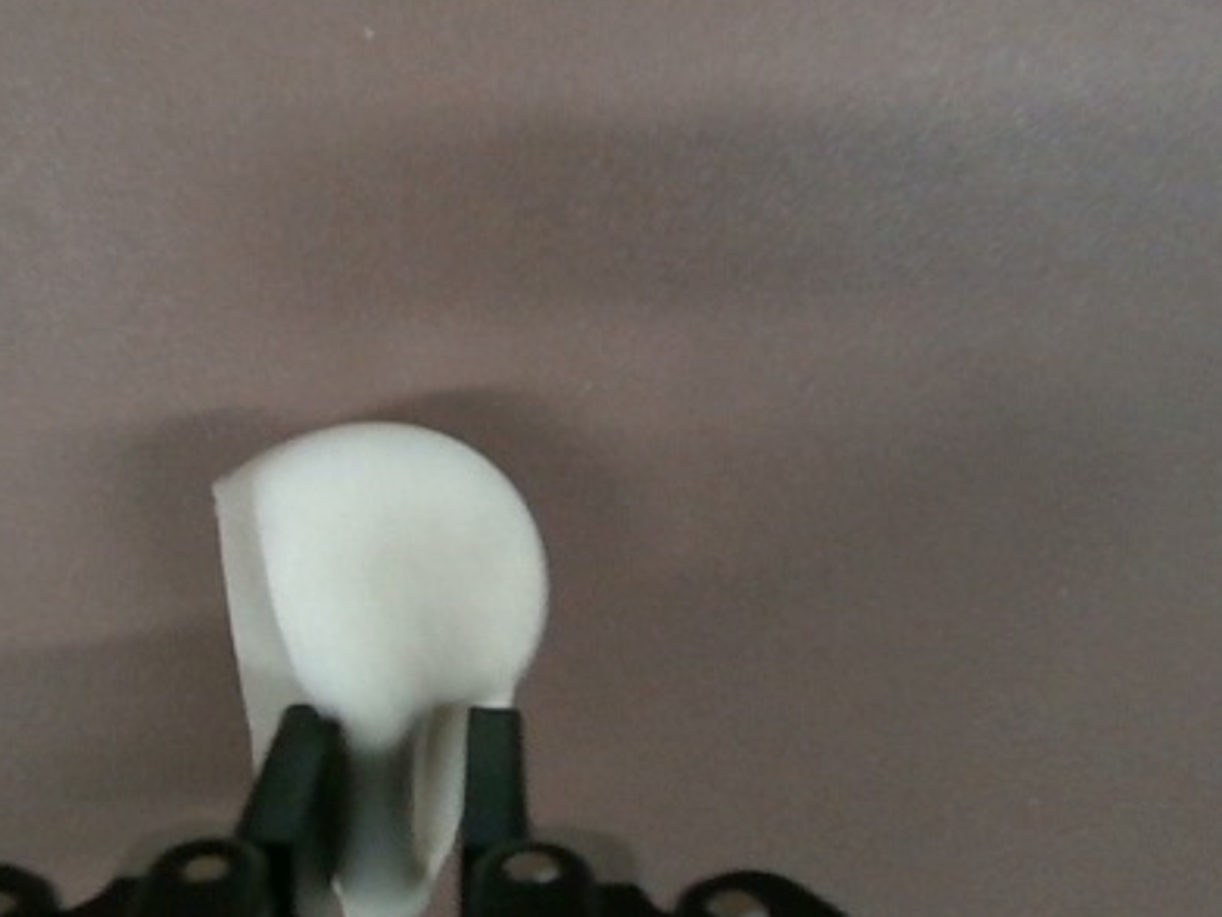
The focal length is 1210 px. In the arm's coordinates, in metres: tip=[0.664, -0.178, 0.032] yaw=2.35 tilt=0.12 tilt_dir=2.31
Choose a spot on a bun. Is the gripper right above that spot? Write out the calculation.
Bun: at (384, 597)
Where the gripper would land: (398, 826)
Error right in the picture ≈ -0.002 m
Error up in the picture ≈ 0.033 m
Picture right, in the arm's axes = (cos(yaw), sin(yaw)) = (cos(2.35), sin(2.35)) = (-0.703, 0.711)
Picture up, in the arm's axes = (-sin(yaw), cos(yaw)) = (-0.711, -0.703)
Move = error right × picture right + error up × picture up = -0.002 × (-0.703, 0.711) + 0.033 × (-0.711, -0.703) = (-0.022, -0.025) m
Target = tip + move = (0.664, -0.178) + (-0.022, -0.025) = (0.642, -0.203) m
Length of the move = √((-0.022)² + (-0.025)²) = 0.033 m
Lined up (within 0.02 m)? 0.033 ≥ 0.02, so no
